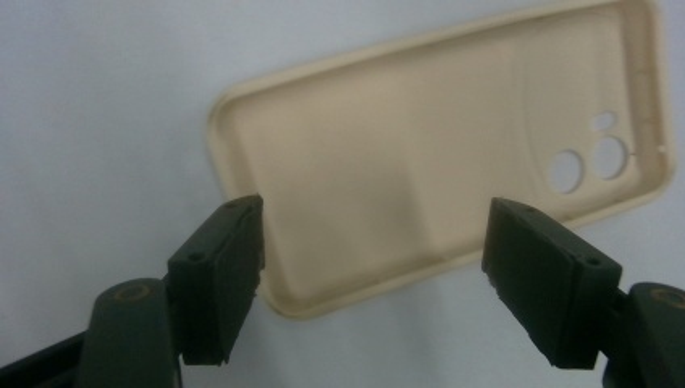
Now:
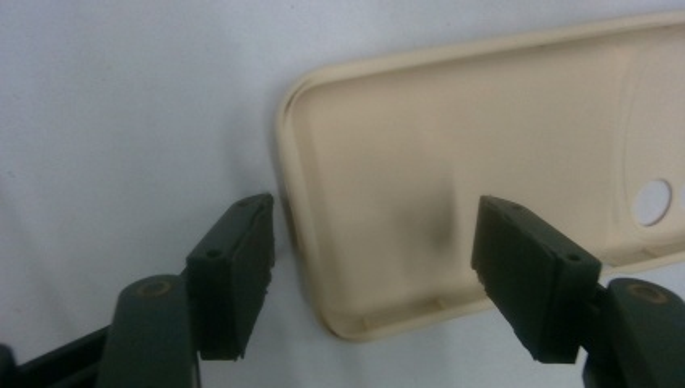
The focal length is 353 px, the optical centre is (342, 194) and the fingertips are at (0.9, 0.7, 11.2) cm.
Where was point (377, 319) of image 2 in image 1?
[319, 298]
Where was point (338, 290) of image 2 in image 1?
[281, 275]
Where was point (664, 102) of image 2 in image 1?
[554, 83]
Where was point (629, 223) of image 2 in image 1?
[547, 194]
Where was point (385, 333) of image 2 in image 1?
[326, 310]
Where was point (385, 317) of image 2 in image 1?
[326, 296]
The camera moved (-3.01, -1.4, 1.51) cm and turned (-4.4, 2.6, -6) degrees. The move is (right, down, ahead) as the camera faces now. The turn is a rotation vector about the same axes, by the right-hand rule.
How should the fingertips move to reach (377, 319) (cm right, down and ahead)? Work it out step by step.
In image 1: (319, 298)
Lens distortion: small
Corrected for the turn = (319, 298) rotated by (4.4, -2.6, 6) degrees = (294, 266)
Disparity in x = 294 − 377 = -83 px
Pixels from centre = 294 − 342 = -48 px
Depth = (focal length × move right − pixels from centre × move ahead) ÷ disparity = (353 × (-3.01) − (-48) × 1.51) ÷ (-83) = (-1062.53 − (-72.48)) ÷ (-83) = -990.05 ÷ (-83) = 11.9 cm
Right of the camera = (x − centre x) × depth ÷ focal length = (377 − 342) × 11.9 ÷ 353 = 1.2 cm
Down from the camera = (y − centre y) × depth ÷ focal length = (319 − 194) × 11.9 ÷ 353 = 4.2 cm
Offset = (right, down, depth) − fingertips = (1.2, 4.2, 11.9) − (0.9, 0.7, 11.2) = (0.3, 3.5, 0.7) cm
Between the fingers? no
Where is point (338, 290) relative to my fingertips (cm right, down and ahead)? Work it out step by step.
In image 1: (281, 275)
Lens distortion: small
Corrected for the turn = (281, 275) rotated by (4.4, -2.6, 6) degrees = (259, 240)
Disparity in x = 259 − 338 = -79 px
Pixels from centre = 259 − 342 = -83 px
Depth = (focal length × move right − pixels from centre × move ahead) ÷ disparity = (353 × (-3.01) − (-83) × 1.51) ÷ (-79) = (-1062.53 − (-125.33)) ÷ (-79) = -937.2 ÷ (-79) = 11.9 cm
Right of the camera = (x − centre x) × depth ÷ focal length = (338 − 342) × 11.9 ÷ 353 = -0.1 cm
Down from the camera = (y − centre y) × depth ÷ focal length = (290 − 194) × 11.9 ÷ 353 = 3.2 cm
Offset = (right, down, depth) − fingertips = (-0.1, 3.2, 11.9) − (0.9, 0.7, 11.2) = (-1.0, 2.5, 0.7) cm
Between the fingers? no
